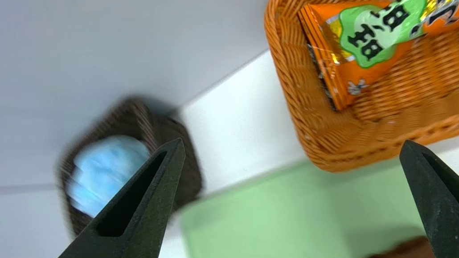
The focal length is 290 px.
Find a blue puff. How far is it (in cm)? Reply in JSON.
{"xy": [108, 161], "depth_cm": 44.7}
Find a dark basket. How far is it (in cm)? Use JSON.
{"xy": [155, 128], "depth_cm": 41.4}
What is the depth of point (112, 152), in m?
0.455
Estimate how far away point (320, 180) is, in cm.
36.4
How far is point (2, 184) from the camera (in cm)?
63.6
